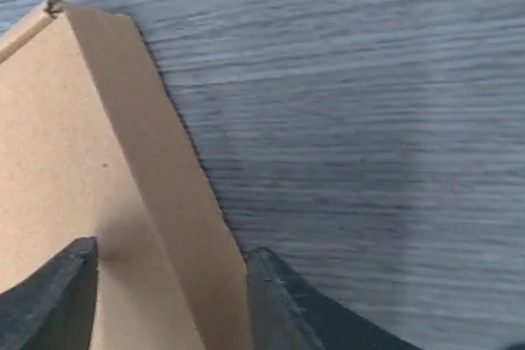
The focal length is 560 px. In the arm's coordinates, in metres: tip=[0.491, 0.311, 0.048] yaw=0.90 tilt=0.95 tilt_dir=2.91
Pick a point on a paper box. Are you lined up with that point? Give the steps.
Paper box: pixel (53, 140)
Spot straight below the gripper: (170, 257)
Offset right in the image ≈ -0.032 m
Offset up in the image ≈ 0.031 m
Image right, in the arm's axes = (cos(yaw), sin(yaw)) = (cos(0.90), sin(0.90)) = (0.622, 0.783)
Image up, in the arm's axes = (-sin(yaw), cos(yaw)) = (-0.783, 0.622)
Move = offset right × image right + offset up × image up = -0.032 × (0.622, 0.783) + 0.031 × (-0.783, 0.622) = (-0.044, -0.006) m
Goal = tip + move = (0.491, 0.311) + (-0.044, -0.006) = (0.447, 0.305) m
Distance to move = √((-0.044)² + (-0.006)²) = 0.044 m
Lined up (within 0.02 m)? 0.044 ≥ 0.02, so no
